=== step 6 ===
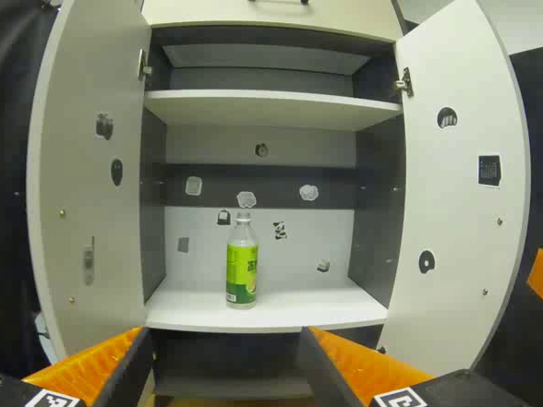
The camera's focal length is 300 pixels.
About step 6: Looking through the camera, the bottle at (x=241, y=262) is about 0.53 meters away.
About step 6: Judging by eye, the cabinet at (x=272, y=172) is 0.71 meters from the camera.
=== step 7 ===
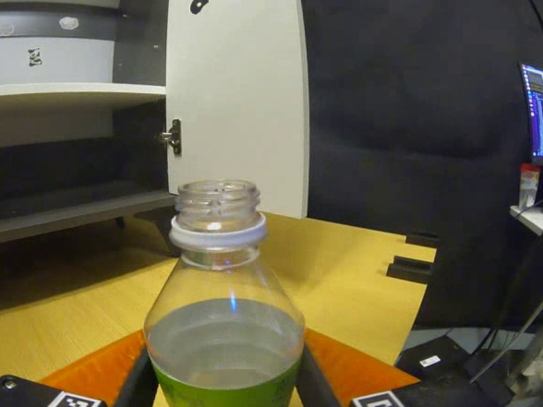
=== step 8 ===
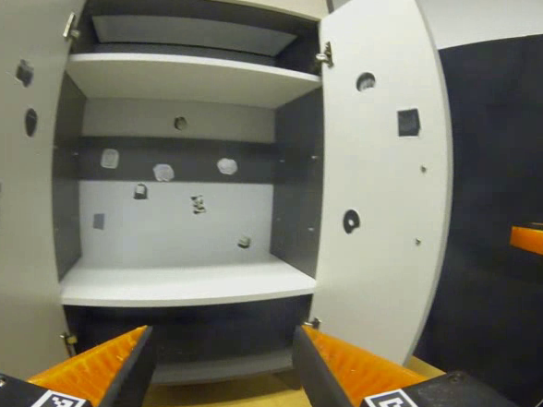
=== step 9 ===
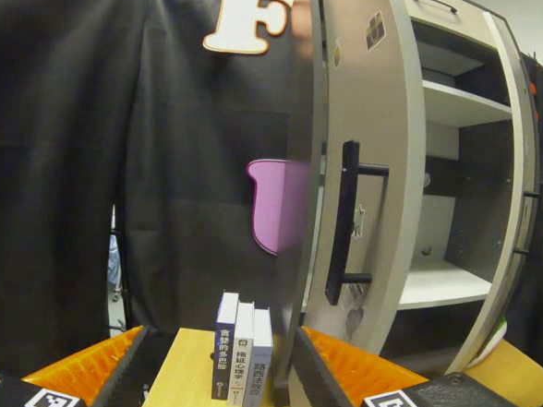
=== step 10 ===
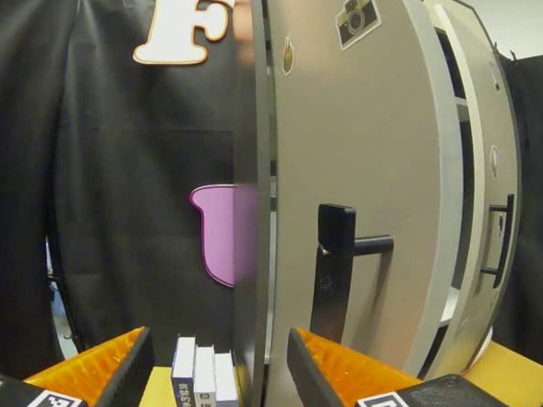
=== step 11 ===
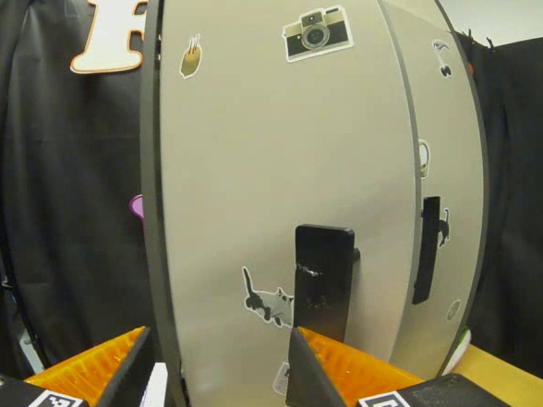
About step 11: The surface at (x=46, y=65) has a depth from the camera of 0.50 meters.
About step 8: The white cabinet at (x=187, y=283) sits 0.51 meters from the camera.
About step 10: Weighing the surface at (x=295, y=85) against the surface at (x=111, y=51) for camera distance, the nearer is the surface at (x=295, y=85).
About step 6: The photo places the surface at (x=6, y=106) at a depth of 0.50 meters.
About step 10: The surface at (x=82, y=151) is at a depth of 0.55 meters.
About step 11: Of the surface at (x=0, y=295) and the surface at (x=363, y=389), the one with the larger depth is the surface at (x=0, y=295).
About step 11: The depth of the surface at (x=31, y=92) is 0.49 meters.
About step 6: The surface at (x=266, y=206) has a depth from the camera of 0.72 meters.
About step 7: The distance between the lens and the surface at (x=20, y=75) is 0.38 meters.
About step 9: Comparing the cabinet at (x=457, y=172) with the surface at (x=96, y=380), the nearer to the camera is the surface at (x=96, y=380).
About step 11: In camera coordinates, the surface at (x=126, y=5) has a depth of 0.53 meters.
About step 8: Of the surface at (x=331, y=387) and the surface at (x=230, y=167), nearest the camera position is the surface at (x=331, y=387).
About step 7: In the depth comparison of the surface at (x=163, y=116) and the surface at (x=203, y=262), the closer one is the surface at (x=203, y=262).
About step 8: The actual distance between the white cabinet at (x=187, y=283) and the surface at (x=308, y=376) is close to 0.44 meters.
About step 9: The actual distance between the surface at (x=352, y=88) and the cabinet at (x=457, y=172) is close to 0.61 meters.
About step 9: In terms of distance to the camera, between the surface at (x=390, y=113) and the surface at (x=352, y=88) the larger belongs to the surface at (x=352, y=88).
